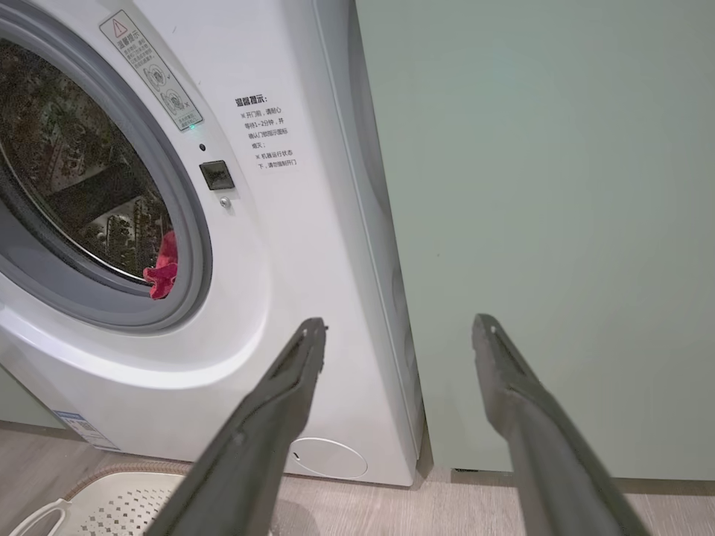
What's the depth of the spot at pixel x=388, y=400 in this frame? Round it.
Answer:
I'd estimate 16in.
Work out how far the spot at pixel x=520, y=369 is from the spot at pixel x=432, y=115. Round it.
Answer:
Somewhere around 7in.
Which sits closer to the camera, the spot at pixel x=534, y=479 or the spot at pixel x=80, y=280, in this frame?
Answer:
That would be the spot at pixel x=534, y=479.
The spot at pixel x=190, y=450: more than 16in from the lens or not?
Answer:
Yes
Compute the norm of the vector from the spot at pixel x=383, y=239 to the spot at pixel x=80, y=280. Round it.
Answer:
17in
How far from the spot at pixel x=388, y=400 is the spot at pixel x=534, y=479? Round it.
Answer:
Around 14in, point to point.
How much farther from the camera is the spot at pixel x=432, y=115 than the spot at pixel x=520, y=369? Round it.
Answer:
That's about 6in.
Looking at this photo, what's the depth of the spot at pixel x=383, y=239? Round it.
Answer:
Around 12in.
